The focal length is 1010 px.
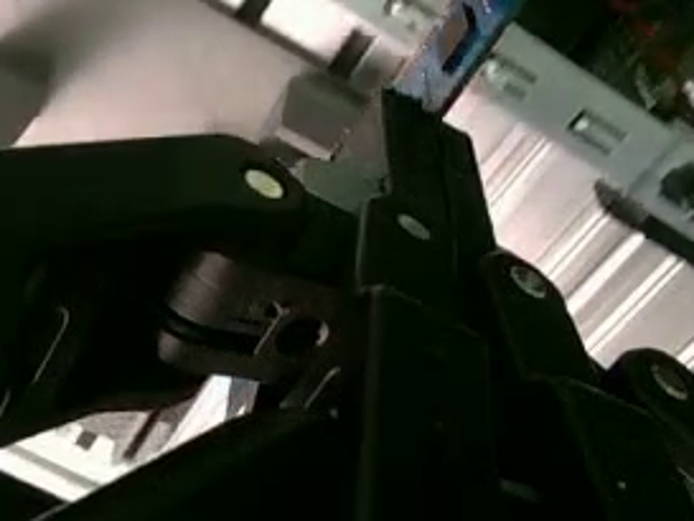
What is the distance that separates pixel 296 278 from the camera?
0.112m

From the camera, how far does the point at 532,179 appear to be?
15.73 inches

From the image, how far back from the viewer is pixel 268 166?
117 mm

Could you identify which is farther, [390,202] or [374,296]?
[390,202]

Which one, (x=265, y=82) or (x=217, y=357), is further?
(x=265, y=82)

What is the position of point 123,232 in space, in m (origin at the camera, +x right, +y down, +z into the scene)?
(-0.022, -0.003, 0.097)

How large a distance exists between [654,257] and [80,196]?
0.355m

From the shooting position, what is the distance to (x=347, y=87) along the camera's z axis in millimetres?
379

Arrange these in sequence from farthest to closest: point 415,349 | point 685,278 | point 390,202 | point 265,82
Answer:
1. point 685,278
2. point 265,82
3. point 390,202
4. point 415,349

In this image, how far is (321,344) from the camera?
0.113 meters

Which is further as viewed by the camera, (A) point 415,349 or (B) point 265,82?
(B) point 265,82

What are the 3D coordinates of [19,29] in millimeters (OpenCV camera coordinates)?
(-122, -86, 370)

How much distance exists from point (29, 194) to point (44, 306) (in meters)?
0.011

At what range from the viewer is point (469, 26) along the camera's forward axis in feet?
0.533

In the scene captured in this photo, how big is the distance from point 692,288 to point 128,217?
1.200 ft

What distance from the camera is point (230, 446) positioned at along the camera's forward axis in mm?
84

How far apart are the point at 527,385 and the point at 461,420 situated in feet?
0.063

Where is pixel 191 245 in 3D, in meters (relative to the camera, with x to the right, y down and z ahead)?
(-0.016, -0.002, 0.105)

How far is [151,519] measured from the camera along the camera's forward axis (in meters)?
0.074

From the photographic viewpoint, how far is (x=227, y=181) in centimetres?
11.0

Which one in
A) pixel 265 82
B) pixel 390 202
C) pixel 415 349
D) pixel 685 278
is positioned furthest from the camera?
pixel 685 278
